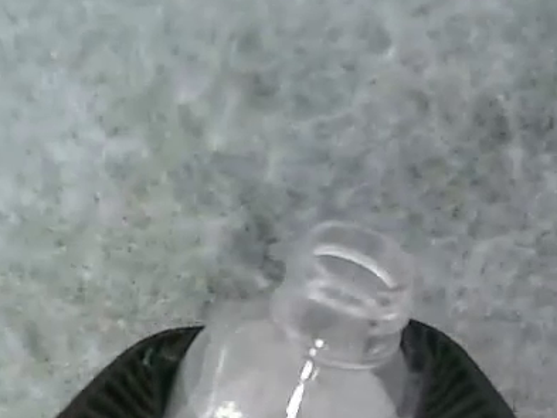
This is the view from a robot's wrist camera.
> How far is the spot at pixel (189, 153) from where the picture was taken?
Approx. 13.1 centimeters.
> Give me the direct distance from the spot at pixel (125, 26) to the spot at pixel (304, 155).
Approx. 4.2 centimeters.
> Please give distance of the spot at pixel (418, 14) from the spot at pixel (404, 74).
Approx. 1.1 centimeters.
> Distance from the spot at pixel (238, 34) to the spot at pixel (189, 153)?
Approx. 2.5 centimeters.
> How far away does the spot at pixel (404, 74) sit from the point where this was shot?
Approx. 12.7 centimeters.
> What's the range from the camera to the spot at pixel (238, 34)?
Approx. 12.6 centimeters.
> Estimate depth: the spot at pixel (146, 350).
Approx. 11.7 centimeters.
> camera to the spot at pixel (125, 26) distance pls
Approx. 12.6 centimeters.
